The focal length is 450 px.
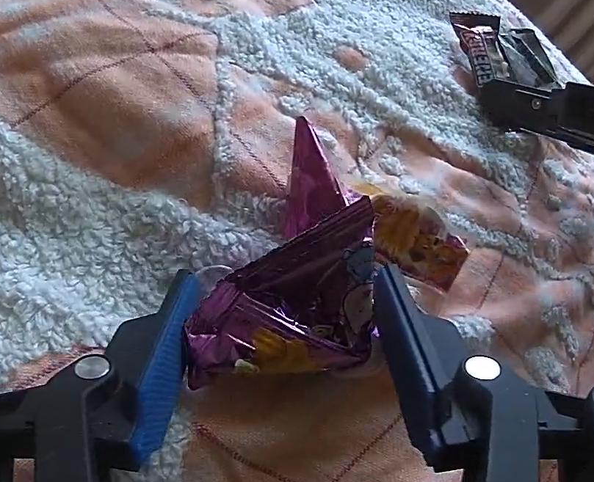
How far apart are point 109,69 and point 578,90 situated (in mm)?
176

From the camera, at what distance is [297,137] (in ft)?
0.417

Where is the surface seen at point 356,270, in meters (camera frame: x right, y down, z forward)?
(0.015, 0.008, 0.116)

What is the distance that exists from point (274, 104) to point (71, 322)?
4.12 inches

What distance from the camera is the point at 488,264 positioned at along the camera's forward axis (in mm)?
178

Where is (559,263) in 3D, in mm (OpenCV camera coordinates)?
(130, 15, 198)

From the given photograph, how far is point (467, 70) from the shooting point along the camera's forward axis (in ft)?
0.780

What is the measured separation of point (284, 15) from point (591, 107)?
142 mm

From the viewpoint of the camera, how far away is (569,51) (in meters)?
1.128

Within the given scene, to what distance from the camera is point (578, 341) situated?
0.179 meters

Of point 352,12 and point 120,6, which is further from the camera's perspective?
point 352,12

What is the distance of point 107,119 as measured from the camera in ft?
0.430

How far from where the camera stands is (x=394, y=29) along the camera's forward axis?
0.225 m

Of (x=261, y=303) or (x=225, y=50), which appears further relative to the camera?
(x=225, y=50)

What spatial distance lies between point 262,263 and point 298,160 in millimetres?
32

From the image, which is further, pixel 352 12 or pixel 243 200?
pixel 352 12

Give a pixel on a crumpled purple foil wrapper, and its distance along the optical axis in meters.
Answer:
(297, 296), 0.118 meters

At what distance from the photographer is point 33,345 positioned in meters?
0.102
